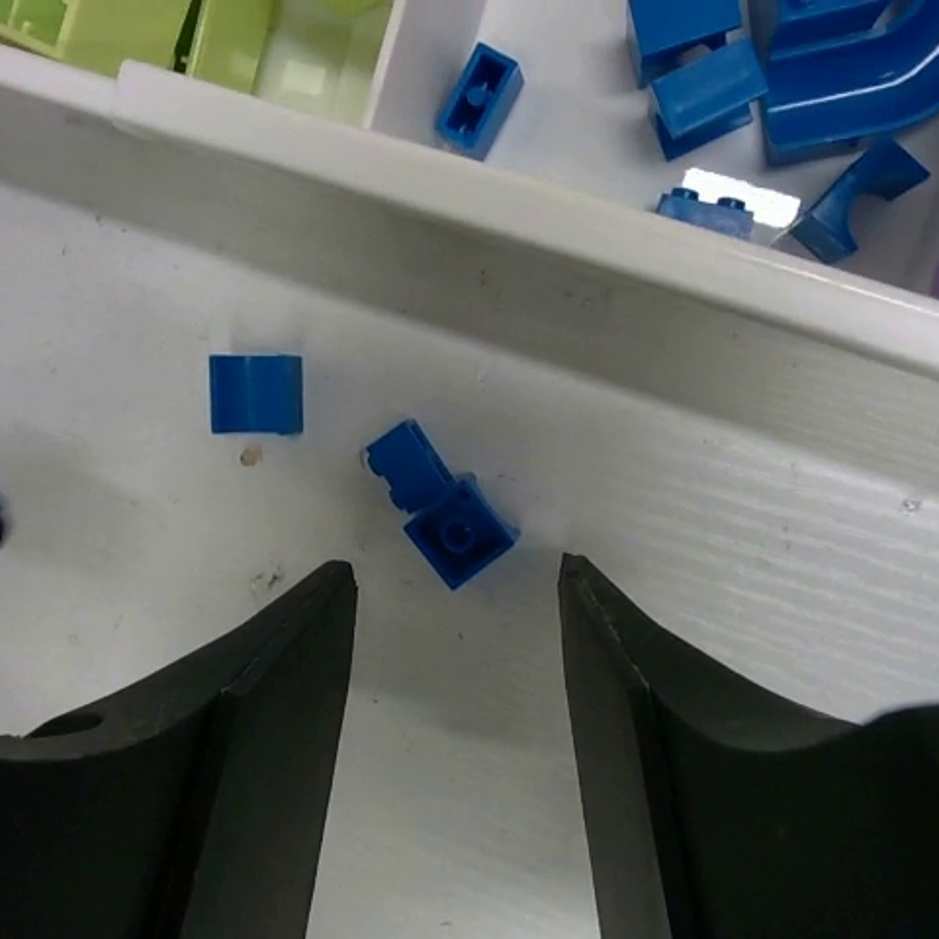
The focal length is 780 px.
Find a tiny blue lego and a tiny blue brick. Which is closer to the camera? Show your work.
Tiny blue lego: pixel (703, 98), depth ≈ 11.9 cm
Tiny blue brick: pixel (460, 533), depth ≈ 14.9 cm
Comparison: 11.9 < 14.9
Closer to the camera: tiny blue lego
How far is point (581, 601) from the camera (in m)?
0.118
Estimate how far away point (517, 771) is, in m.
0.161
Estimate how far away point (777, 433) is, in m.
0.144
